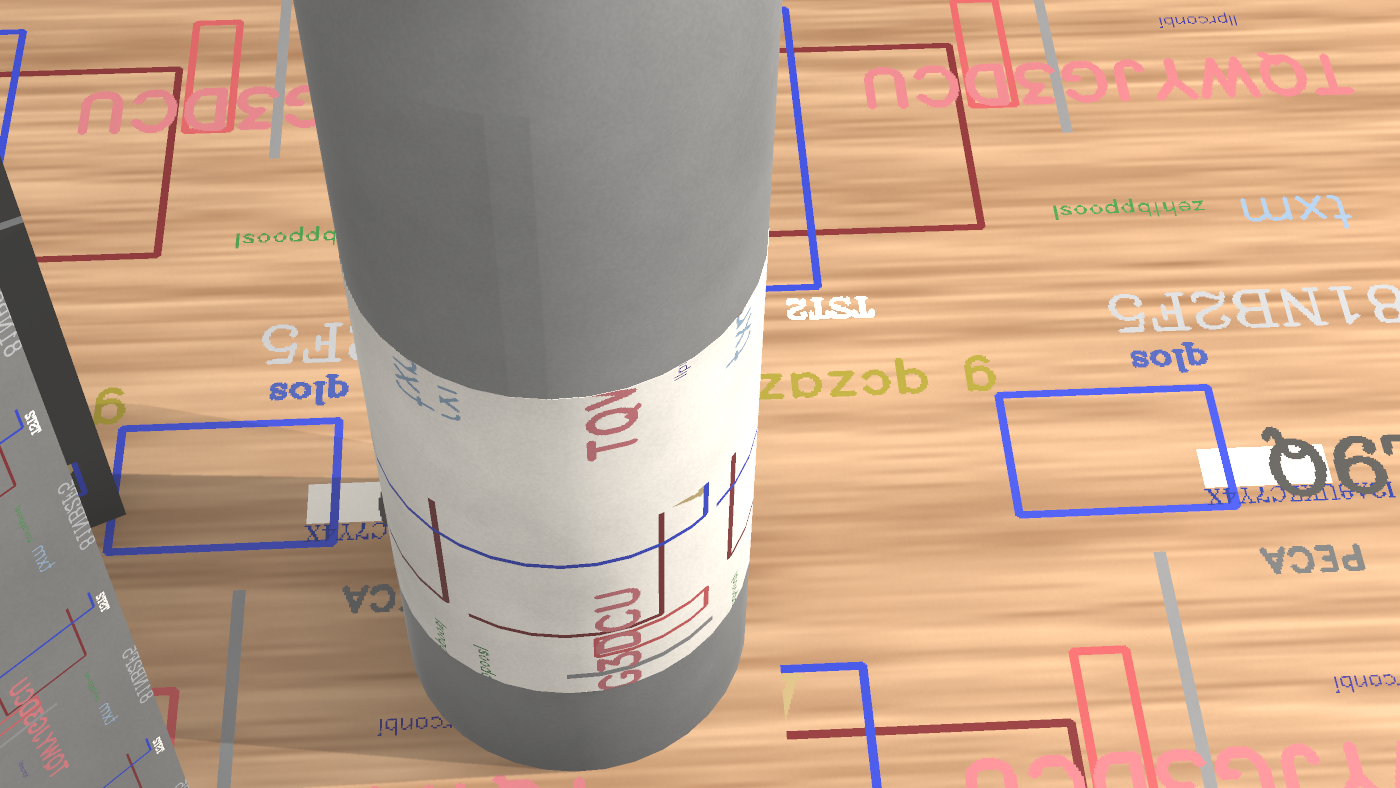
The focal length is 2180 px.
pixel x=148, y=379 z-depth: 0.62 m
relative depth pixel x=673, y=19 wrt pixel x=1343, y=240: -0.29 m
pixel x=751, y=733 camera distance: 0.55 m
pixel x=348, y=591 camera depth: 0.58 m
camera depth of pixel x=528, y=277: 0.39 m
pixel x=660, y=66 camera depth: 0.36 m
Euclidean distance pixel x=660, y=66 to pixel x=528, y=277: 0.05 m
